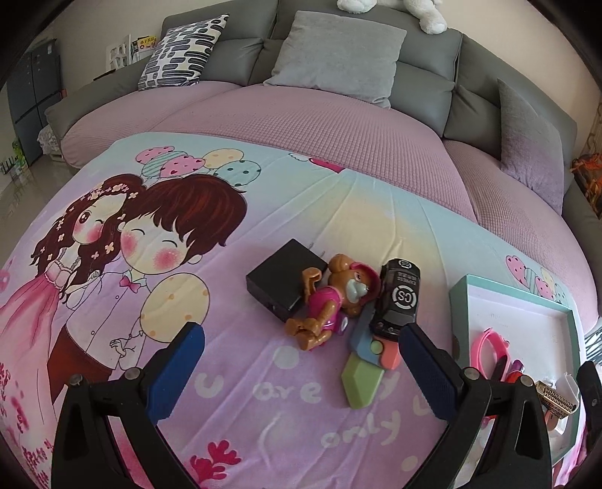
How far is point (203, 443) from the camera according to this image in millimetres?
108

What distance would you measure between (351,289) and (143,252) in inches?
7.56

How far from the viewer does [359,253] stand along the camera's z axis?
0.213m

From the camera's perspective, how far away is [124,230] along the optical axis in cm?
19.5

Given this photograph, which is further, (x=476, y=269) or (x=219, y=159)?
(x=219, y=159)

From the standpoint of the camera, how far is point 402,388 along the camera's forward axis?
0.146 meters

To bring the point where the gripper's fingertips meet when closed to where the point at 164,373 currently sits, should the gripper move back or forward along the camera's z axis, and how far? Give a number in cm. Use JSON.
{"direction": "back", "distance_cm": 6.5}

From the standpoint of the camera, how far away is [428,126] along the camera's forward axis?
0.632 meters

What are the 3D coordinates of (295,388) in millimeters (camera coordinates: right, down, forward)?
(-3, 90, 144)

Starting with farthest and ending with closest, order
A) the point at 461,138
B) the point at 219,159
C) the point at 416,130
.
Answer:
the point at 461,138
the point at 416,130
the point at 219,159

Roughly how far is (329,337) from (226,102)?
1.908ft

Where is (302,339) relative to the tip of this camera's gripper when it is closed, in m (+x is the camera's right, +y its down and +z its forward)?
(0.002, 0.016, 0.010)

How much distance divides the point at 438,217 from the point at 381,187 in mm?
89

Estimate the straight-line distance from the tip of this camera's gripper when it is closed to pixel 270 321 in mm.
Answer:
47

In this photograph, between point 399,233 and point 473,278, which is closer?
point 473,278

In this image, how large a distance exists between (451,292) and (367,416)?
0.471 ft

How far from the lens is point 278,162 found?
292 millimetres

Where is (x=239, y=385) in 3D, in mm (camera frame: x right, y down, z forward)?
(-42, 88, 139)

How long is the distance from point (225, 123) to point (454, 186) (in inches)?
18.37

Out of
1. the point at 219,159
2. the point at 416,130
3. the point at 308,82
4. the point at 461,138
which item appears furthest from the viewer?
the point at 461,138

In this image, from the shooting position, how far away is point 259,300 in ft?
0.573

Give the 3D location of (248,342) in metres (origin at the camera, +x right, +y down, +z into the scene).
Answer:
(-0.037, 0.061, 0.159)

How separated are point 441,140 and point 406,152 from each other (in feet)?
1.577

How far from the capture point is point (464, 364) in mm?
134

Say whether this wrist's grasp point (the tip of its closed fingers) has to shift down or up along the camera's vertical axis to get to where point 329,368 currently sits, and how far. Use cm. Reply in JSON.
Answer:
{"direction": "down", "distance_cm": 4.5}

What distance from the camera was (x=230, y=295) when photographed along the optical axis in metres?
0.177
